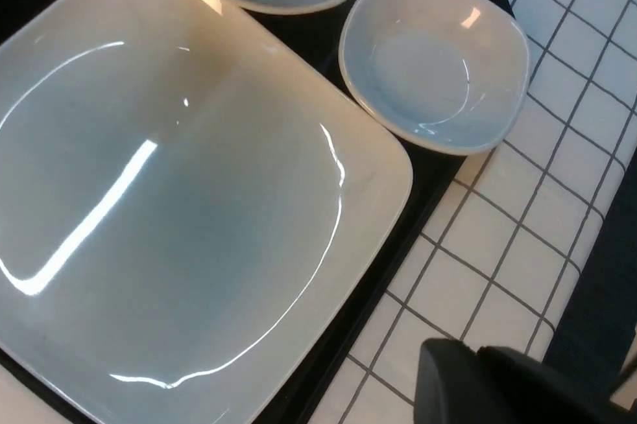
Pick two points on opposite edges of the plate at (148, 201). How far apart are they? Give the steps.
Real size ≈ 24.1 cm
Edge pixels: (9, 354), (274, 37)
Size in the image = √((274 − 9)² + (354 − 37)²) = 413 px
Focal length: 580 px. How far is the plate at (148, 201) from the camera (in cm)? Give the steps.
Depth = focal length × real size / size in the image = 580 × 24.1 / 413 = 33.8 cm
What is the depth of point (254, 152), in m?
0.358
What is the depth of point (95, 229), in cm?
32.5
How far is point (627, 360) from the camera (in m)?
0.427
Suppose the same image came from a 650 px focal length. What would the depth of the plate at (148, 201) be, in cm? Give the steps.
Depth = focal length × real size / size in the image = 650 × 24.1 / 413 = 37.9 cm
